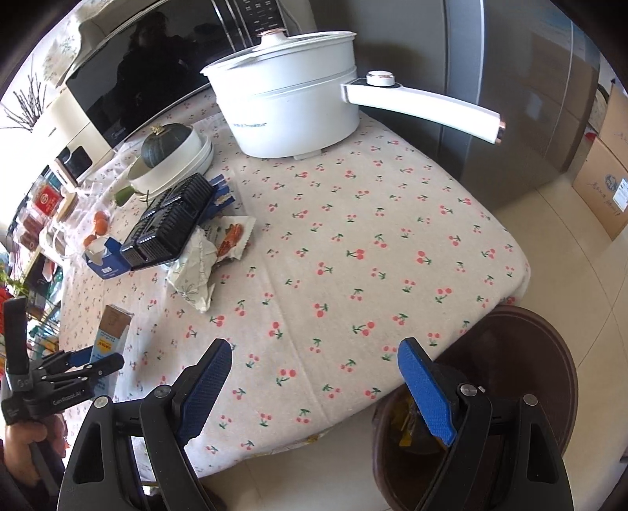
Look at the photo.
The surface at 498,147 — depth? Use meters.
0.312 meters
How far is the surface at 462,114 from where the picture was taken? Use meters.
0.189 meters
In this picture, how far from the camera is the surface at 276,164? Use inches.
13.3 inches
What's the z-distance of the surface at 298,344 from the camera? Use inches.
7.9 inches
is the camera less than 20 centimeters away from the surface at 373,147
no
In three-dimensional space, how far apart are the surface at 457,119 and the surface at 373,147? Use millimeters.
143 millimeters
